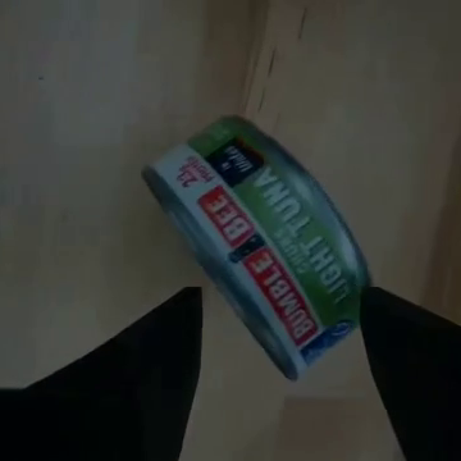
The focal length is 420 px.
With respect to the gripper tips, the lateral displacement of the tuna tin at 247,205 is 1.0 centimeters to the left.
